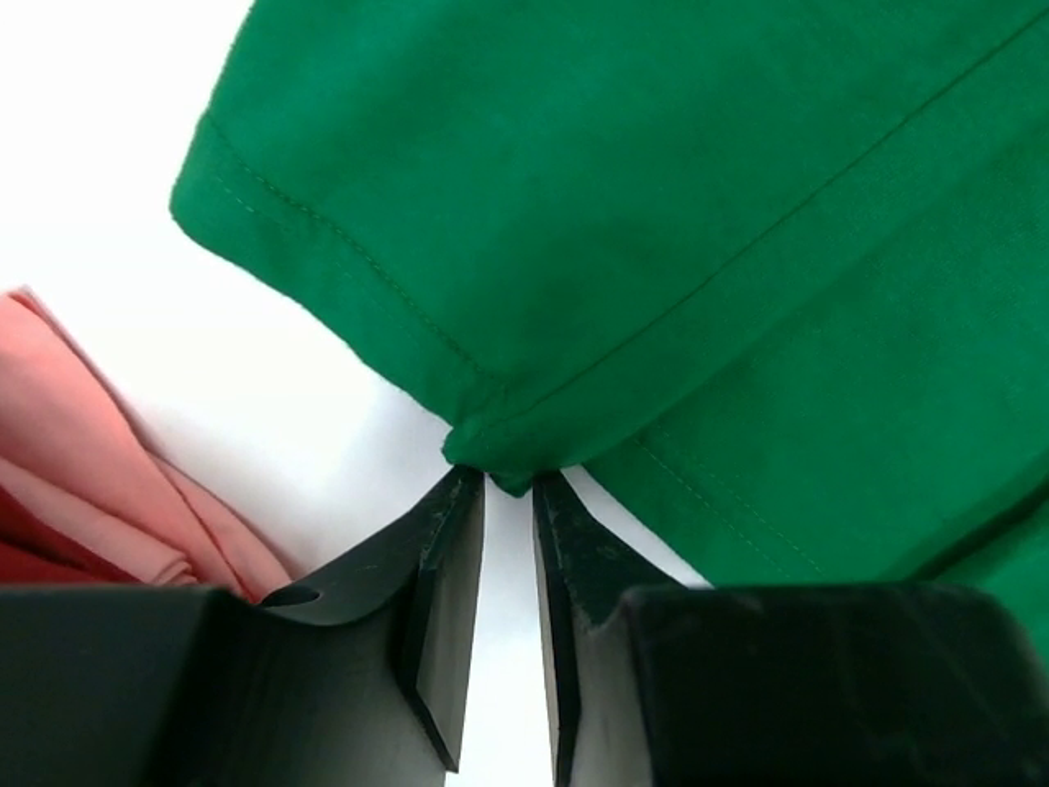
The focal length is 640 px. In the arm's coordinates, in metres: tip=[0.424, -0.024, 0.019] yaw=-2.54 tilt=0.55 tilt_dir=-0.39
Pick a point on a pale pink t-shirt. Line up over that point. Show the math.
Pale pink t-shirt: pixel (84, 443)
Spot straight below the gripper: (504, 472)
Gap right in the picture ≈ -0.122 m
Gap up in the picture ≈ -0.008 m (as if seen from straight overhead; perspective puts the point's pixel above the landing spot)
Picture right, in the arm's axes = (cos(yaw), sin(yaw)) = (cos(-2.54), sin(-2.54)) = (-0.824, -0.566)
Picture up, in the arm's axes = (-sin(yaw), cos(yaw)) = (0.566, -0.824)
Move = gap right × picture right + gap up × picture up = -0.122 × (-0.824, -0.566) + (-0.008) × (0.566, -0.824) = (0.096, 0.076) m
Goal = tip + move = (0.424, -0.024) + (0.096, 0.076) = (0.520, 0.052) m
Distance to move = √(0.096² + 0.076²) = 0.122 m
Already lined up (within 0.02 m)? 0.122 ≥ 0.02, so no
